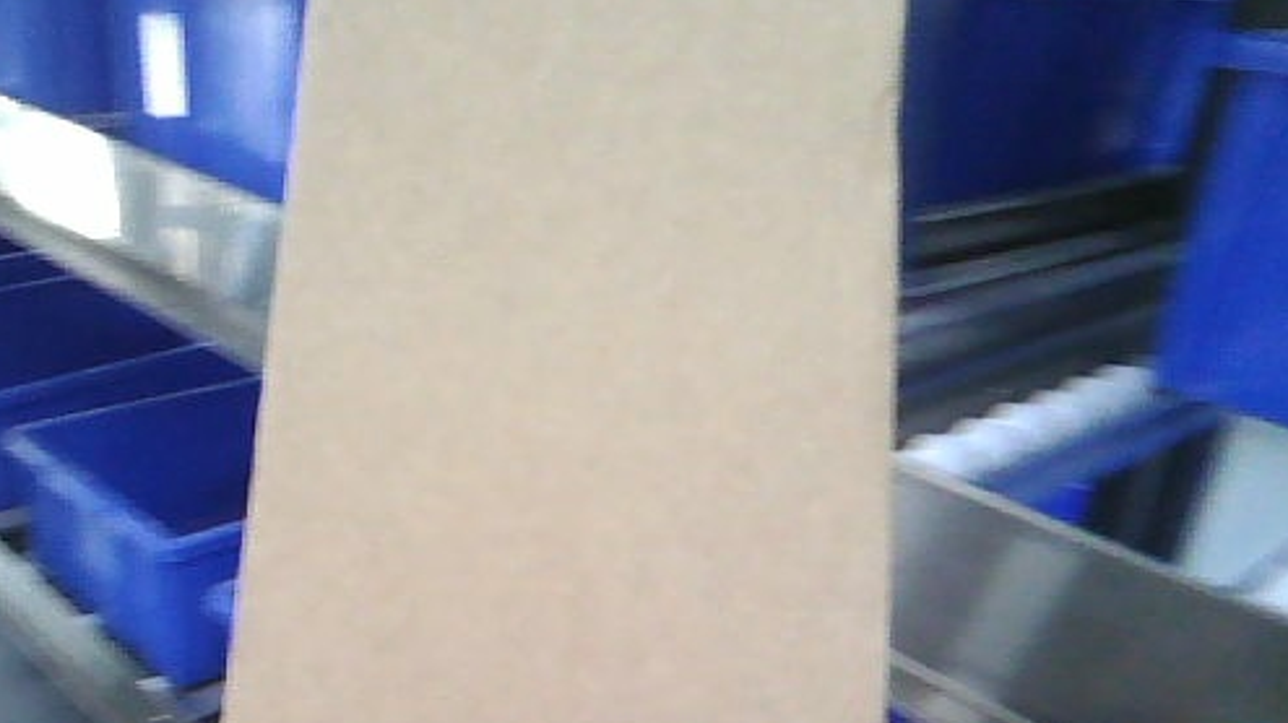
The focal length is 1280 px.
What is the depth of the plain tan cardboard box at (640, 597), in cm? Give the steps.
True size ~ 4.6 cm
Endpoints: (244, 588), (889, 603)
Apparent size = sqrt((889 - 244)**2 + (603 - 588)**2) = 645 px
Distance = focal length * true size / apparent size = 1280 * 4.6 / 645 = 9.1 cm
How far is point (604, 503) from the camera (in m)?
0.092
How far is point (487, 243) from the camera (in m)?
0.095
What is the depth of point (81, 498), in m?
1.263
